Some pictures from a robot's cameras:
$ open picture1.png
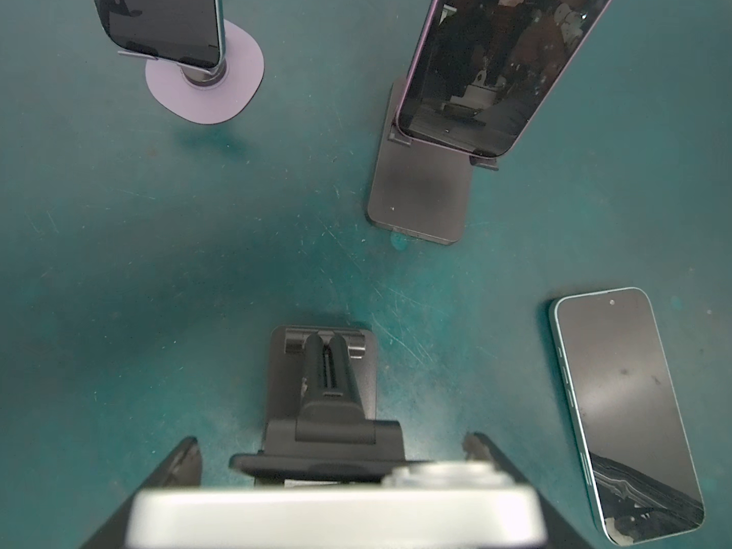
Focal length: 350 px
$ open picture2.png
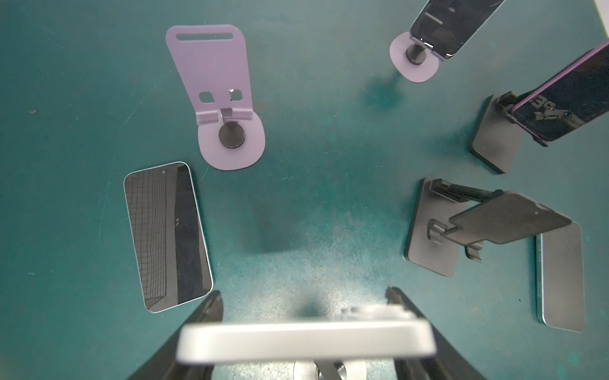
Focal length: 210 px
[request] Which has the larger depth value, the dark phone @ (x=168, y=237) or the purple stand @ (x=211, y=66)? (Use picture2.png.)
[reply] It's the dark phone.
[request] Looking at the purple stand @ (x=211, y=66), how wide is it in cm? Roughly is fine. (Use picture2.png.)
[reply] It measures about 6 cm.
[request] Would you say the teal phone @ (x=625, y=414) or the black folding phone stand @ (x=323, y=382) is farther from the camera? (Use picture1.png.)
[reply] The teal phone, I'd say.
